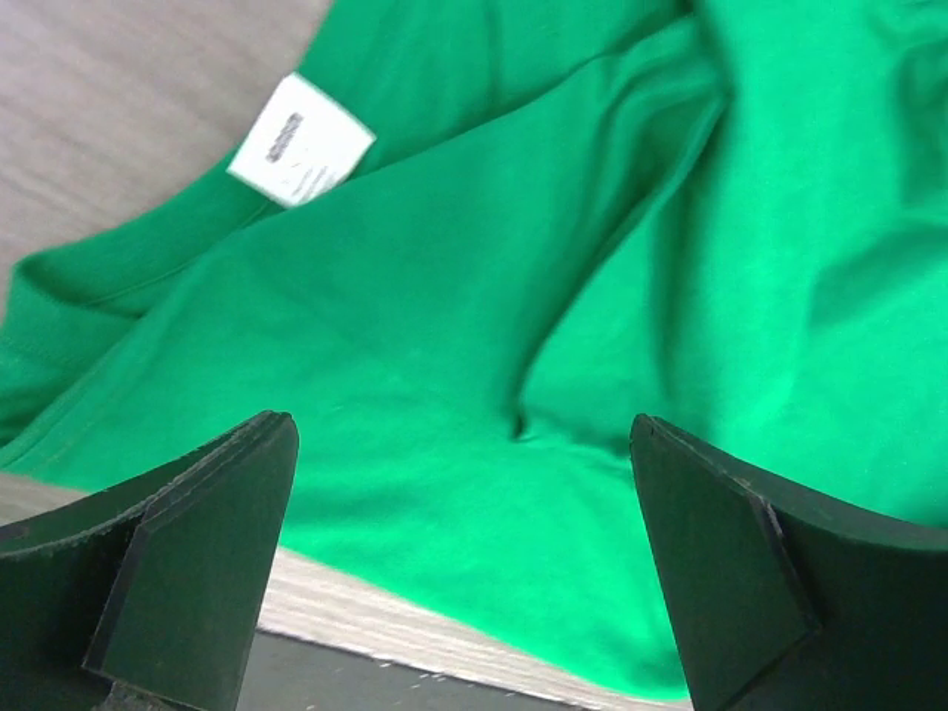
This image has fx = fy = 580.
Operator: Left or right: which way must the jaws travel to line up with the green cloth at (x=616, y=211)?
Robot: right
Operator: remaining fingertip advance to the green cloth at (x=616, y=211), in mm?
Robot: 90
